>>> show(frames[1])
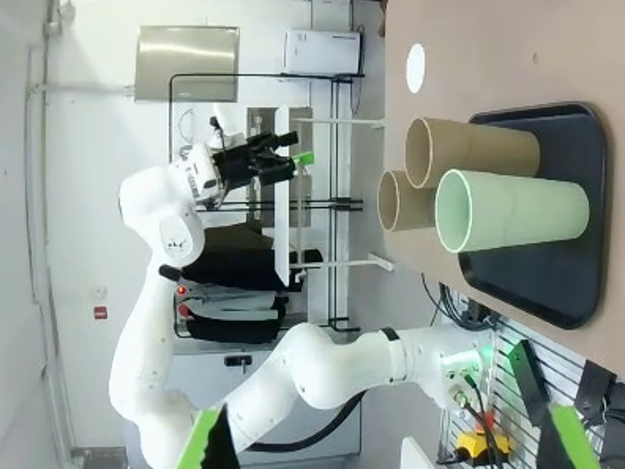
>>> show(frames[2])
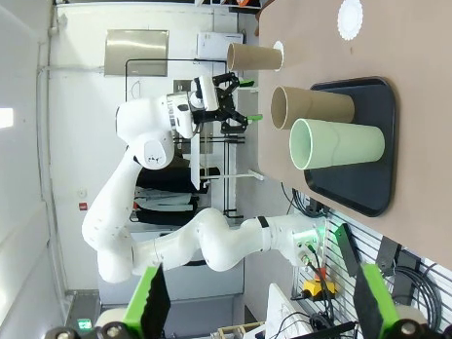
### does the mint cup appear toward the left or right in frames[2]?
right

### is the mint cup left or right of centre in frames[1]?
right

